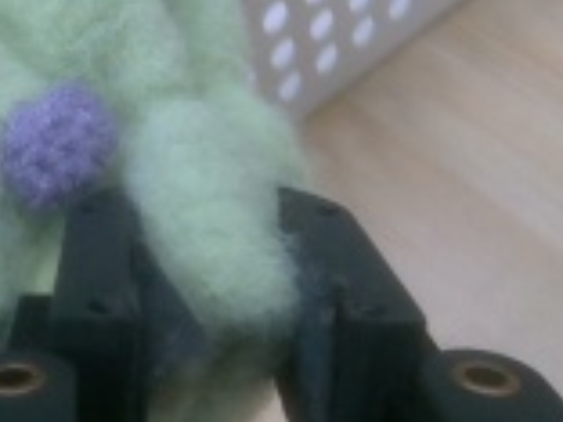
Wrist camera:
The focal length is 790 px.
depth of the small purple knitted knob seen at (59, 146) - 8 centimeters.
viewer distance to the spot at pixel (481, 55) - 27 centimeters.
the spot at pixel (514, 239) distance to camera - 24 centimeters.
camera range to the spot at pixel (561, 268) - 23 centimeters.
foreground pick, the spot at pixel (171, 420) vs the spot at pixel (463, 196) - The spot at pixel (171, 420).
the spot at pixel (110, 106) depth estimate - 9 centimeters.
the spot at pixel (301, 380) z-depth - 8 centimeters.
